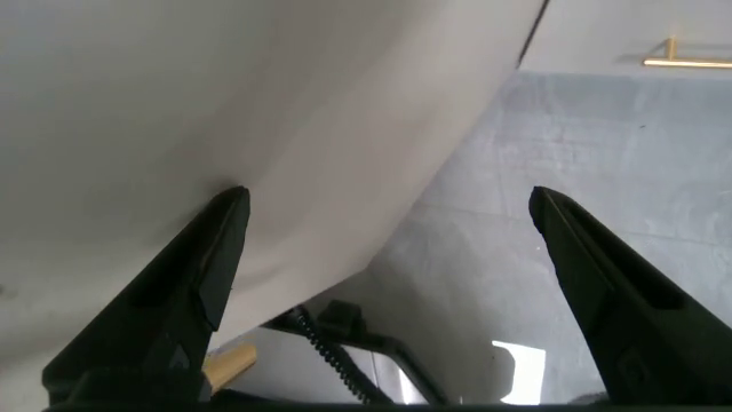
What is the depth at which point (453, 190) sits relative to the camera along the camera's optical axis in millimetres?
726

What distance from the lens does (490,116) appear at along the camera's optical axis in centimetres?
70.7

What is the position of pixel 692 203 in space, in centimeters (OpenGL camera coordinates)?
(56.1, 0.7, -63.2)

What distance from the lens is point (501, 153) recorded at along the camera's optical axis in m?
0.705

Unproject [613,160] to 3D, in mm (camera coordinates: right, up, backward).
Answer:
(444, 82, -660)

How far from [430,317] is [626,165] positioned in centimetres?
44.9

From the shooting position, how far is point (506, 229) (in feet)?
2.291

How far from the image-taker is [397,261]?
74.1cm

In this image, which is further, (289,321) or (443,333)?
(443,333)

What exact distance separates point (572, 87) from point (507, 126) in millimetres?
129

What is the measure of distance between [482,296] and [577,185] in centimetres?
26.7

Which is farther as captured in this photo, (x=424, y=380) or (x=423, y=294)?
(x=423, y=294)

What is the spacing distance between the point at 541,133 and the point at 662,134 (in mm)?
196

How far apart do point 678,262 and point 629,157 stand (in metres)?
0.197

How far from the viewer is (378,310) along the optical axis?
0.746 metres

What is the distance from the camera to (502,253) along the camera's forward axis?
0.698 meters

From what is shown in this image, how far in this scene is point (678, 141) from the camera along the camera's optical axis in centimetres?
63.4

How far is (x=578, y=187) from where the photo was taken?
0.674 meters

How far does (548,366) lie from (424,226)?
337 millimetres

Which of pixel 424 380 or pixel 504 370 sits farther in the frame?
pixel 504 370

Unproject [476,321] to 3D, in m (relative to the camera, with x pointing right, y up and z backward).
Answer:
(0.212, -0.217, -0.706)
